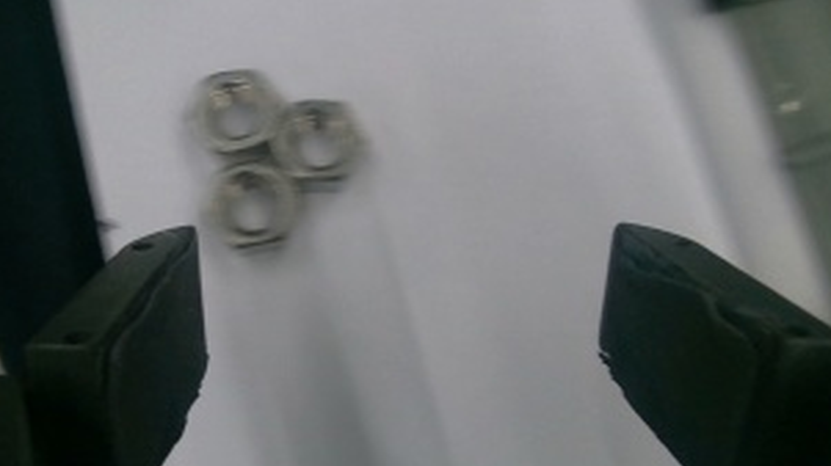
How wide is the shiny silver nut located at column 252, row 202 where the fingers would close on it? Reply in plain English. -> A grasp on the shiny silver nut located at column 252, row 202 requires a jaw opening of about 2.2 centimeters.
check: width of the hex nut located at column 238, row 103 < 1 centimeter? -> Nope.
